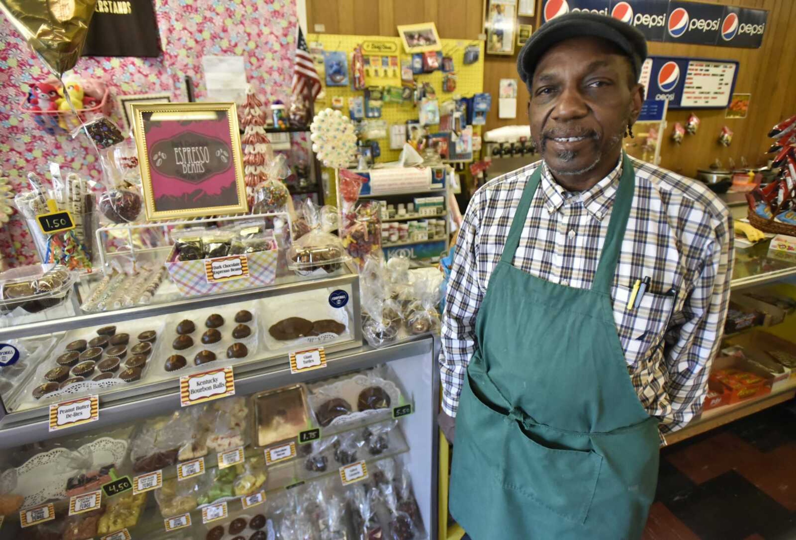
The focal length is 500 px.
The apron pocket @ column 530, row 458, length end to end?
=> 31 centimeters
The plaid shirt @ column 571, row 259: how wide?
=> 51 centimeters
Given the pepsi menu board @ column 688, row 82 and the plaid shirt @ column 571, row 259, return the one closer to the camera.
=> the plaid shirt
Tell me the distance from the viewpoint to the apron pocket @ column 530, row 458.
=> 96 centimeters
